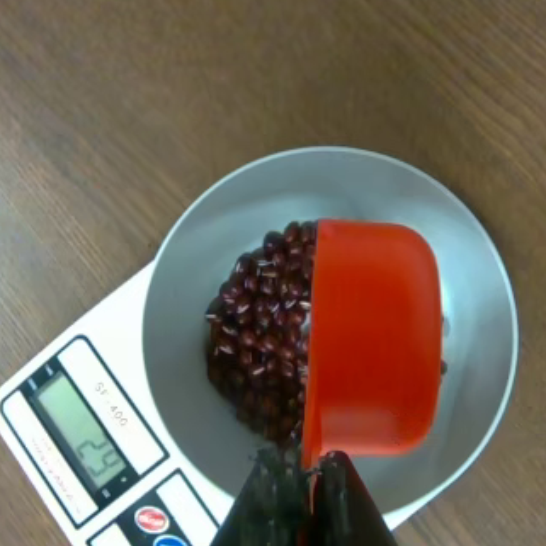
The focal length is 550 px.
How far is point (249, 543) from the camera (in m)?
0.063
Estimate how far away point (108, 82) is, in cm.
28.6
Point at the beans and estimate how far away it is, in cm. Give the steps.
Location: (259, 335)
Endpoints: (252, 430), (263, 244)
Span in pixels = sqrt((263 - 252)^2 + (430 - 244)^2) = 186 px
Actual span: about 7.2 cm
Distance from the camera = focal length * actual span / span in pixels = 550 * 7.2 / 186 = 21.3 cm
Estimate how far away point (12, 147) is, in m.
0.284
